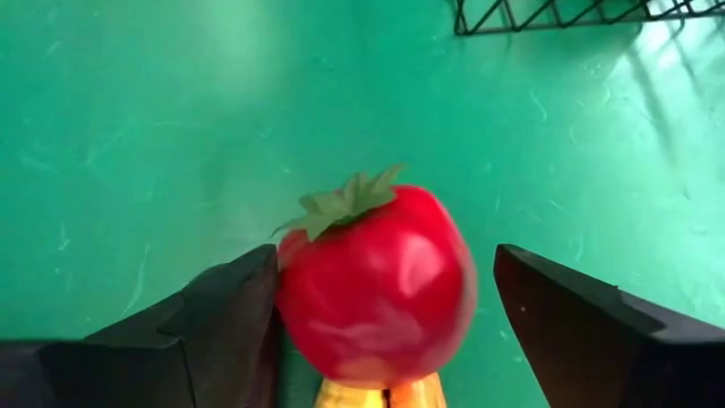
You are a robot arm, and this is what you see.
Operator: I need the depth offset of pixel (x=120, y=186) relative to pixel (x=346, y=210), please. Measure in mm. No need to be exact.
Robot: 58mm more distance.
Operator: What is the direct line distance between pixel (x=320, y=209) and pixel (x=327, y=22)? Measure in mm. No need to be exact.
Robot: They're about 136mm apart.
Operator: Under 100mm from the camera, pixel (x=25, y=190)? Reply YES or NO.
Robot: NO
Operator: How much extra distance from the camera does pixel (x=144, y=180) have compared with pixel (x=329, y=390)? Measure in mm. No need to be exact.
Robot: About 35mm further away.
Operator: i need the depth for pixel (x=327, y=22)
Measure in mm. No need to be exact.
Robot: That's 202mm.
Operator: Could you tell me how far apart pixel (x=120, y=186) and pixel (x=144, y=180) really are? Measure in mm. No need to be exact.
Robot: About 11mm, straight-line.
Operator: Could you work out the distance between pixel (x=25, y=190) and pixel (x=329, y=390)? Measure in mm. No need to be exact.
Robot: About 160mm.
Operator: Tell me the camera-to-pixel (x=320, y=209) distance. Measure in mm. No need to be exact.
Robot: Close to 111mm.
